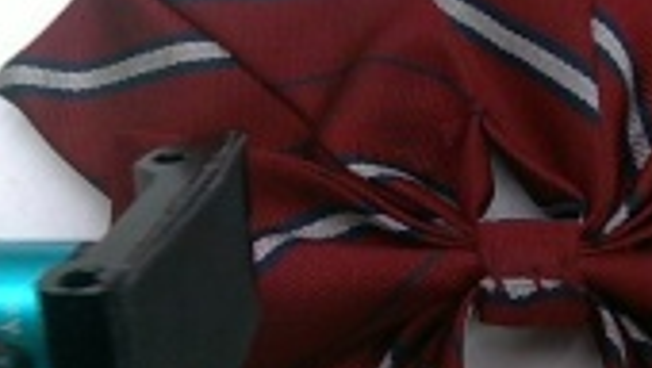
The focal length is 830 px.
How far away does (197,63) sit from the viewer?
5.36 inches

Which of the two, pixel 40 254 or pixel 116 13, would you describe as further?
pixel 116 13

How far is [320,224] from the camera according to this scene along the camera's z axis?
0.125m

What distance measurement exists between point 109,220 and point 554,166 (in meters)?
0.071

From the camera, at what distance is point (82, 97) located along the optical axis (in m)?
0.141

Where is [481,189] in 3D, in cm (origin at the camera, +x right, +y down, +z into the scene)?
(2.3, 0.1, 12.3)

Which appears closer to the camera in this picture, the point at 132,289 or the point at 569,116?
the point at 132,289

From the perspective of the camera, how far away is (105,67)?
14.1 centimetres

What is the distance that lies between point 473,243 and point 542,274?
11 millimetres

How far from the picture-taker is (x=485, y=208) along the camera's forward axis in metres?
0.124

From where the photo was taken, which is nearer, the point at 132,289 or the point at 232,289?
the point at 132,289

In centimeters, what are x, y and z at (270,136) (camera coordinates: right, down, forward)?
(-0.8, -0.8, 13.3)

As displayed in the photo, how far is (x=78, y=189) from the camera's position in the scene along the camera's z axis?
0.145 meters

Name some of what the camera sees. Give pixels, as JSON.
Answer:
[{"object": "striped bow tie", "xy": [489, 124]}]

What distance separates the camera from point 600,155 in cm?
11.9

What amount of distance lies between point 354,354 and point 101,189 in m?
0.049

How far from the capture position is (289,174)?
0.126 meters

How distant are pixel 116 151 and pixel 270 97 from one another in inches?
1.02
